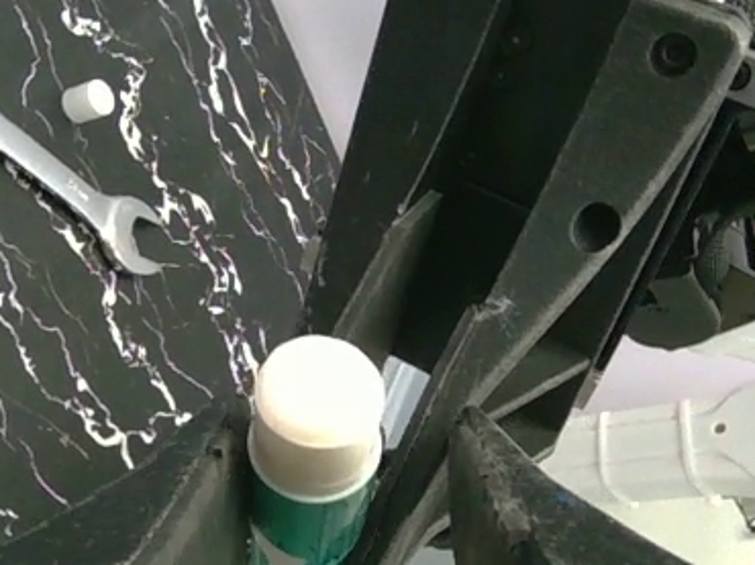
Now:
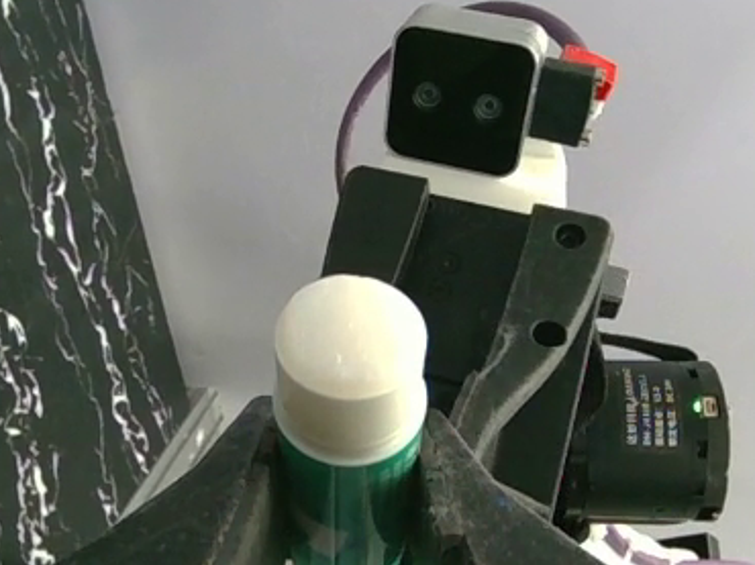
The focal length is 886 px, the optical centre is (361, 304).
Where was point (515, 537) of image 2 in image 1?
on the gripper
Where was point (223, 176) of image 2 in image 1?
hidden
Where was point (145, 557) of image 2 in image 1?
on the gripper
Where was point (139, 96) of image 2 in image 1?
out of view
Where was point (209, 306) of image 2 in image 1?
hidden
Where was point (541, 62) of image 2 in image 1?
out of view
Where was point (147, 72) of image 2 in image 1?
out of view
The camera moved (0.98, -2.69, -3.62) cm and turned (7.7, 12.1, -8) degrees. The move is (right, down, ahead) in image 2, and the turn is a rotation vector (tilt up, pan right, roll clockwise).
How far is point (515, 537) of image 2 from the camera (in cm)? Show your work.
Same point in image 1: it moves with the camera, so can't triangulate
Depth by eye ≈ 8.5 cm
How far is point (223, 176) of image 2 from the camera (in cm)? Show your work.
Same point in image 1: hidden, so can't triangulate
Depth by eye ≈ 80.2 cm
